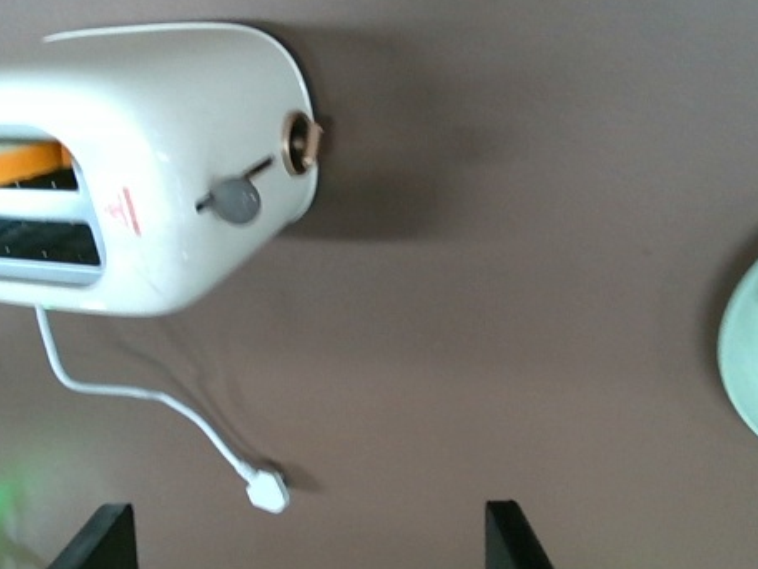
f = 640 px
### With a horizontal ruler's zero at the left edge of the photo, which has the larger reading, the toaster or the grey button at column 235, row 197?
the grey button

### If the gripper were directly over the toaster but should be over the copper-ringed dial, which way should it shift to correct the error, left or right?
right

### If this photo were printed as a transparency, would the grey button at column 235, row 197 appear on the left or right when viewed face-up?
left

